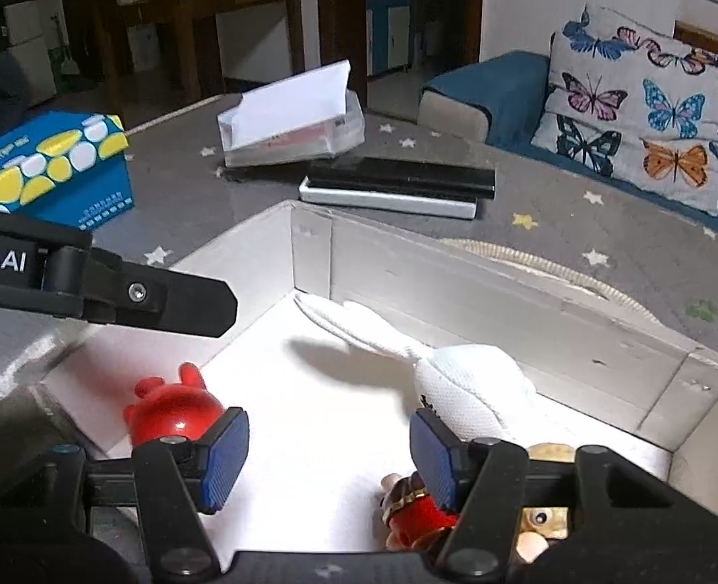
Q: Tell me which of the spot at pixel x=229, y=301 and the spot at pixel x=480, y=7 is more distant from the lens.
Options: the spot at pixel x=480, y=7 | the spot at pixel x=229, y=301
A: the spot at pixel x=480, y=7
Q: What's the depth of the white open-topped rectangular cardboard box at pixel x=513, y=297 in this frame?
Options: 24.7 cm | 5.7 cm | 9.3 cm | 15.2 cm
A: 24.7 cm
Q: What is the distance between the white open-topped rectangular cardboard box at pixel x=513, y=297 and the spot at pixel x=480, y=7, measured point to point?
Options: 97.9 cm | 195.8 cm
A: 195.8 cm
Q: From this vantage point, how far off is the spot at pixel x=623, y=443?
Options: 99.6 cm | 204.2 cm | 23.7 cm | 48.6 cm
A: 23.7 cm
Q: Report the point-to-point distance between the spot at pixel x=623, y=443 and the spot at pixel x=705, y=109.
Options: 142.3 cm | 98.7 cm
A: 142.3 cm
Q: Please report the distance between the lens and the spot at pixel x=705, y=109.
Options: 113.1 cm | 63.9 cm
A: 113.1 cm
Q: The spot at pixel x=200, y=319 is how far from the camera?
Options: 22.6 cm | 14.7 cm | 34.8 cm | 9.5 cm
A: 14.7 cm
